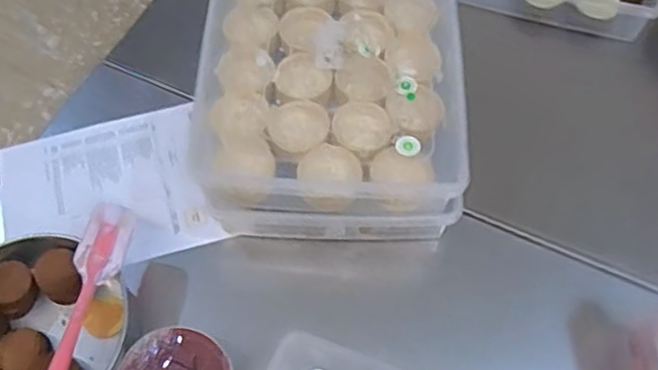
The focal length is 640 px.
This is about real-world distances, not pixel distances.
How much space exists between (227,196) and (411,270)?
0.243 m

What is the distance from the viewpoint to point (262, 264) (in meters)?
0.742

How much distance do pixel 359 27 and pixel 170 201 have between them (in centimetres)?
30.5

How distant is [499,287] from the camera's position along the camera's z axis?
0.745 meters

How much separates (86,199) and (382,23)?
41.9 cm

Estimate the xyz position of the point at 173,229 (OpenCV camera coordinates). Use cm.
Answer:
(-18.7, 5.3, 75.0)

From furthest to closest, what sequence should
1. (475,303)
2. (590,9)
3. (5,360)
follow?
1. (590,9)
2. (475,303)
3. (5,360)

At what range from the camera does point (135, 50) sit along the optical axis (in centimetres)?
91.6

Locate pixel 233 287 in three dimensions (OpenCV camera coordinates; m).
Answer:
(-0.111, 0.118, 0.724)

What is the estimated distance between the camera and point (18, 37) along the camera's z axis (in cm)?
188.5

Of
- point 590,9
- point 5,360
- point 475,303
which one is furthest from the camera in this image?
point 590,9

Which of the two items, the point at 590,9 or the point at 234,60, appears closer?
the point at 234,60

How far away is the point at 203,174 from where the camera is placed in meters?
0.668

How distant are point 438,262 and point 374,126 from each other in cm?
18.1

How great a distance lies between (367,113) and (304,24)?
0.141 metres

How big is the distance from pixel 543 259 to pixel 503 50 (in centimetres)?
32.4

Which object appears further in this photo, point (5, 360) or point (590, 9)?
point (590, 9)

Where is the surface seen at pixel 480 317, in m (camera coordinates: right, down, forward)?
(0.172, 0.152, 0.735)

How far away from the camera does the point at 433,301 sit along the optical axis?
2.462 ft

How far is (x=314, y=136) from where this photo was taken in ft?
2.391

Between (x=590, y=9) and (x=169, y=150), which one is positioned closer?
(x=169, y=150)

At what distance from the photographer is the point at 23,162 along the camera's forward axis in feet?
2.565

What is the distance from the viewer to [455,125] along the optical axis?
0.658 meters
